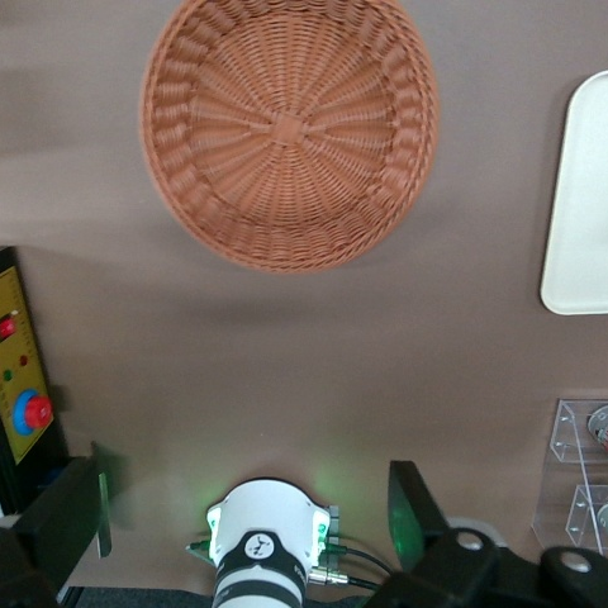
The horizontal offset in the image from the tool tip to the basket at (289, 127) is 19 millimetres right.
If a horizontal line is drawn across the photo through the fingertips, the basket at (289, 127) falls above it.
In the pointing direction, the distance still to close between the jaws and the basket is 389 millimetres.
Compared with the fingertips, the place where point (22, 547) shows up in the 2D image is lower.
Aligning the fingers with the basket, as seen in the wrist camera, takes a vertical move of 184 millimetres up.
